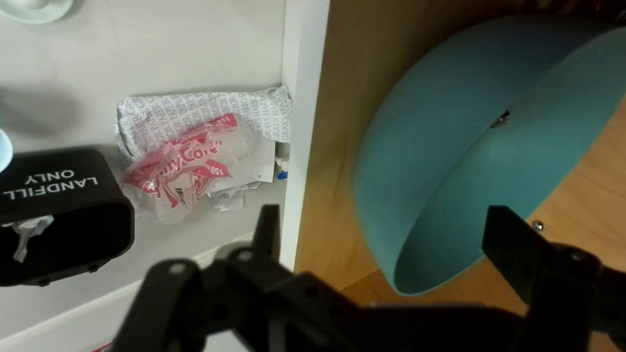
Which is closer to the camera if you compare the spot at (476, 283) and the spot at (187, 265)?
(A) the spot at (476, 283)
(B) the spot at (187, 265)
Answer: B
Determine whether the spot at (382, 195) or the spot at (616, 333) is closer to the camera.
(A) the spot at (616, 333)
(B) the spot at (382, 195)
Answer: A
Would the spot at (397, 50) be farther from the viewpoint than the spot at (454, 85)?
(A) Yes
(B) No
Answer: A
